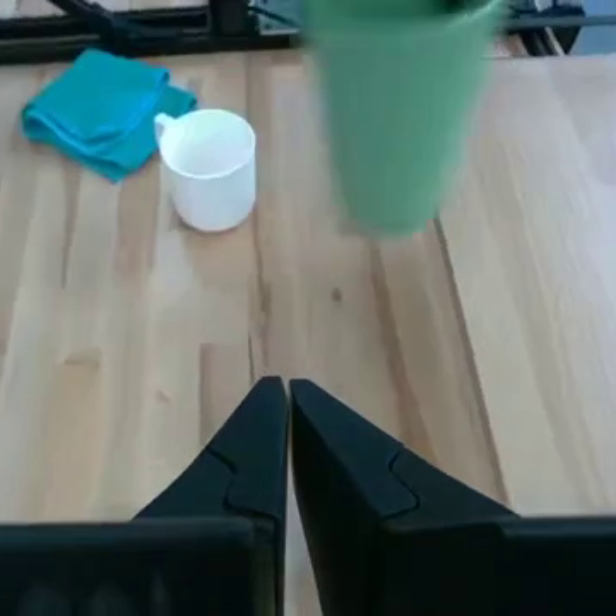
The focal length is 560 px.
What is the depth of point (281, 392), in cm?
9.7
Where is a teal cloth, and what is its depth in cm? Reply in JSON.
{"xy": [89, 113], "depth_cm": 63.1}
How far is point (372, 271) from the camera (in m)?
0.533
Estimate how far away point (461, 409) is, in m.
0.462
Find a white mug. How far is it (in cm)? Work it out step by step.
Position in the image: (204, 137)
Edges: (205, 110), (205, 230)
Apparent size = 230 - 110 = 120 px
Actual size ≈ 11.2 cm
Distance from the camera = focal length · actual size / apparent size = 560 · 11.2 / 120 = 52.3 cm
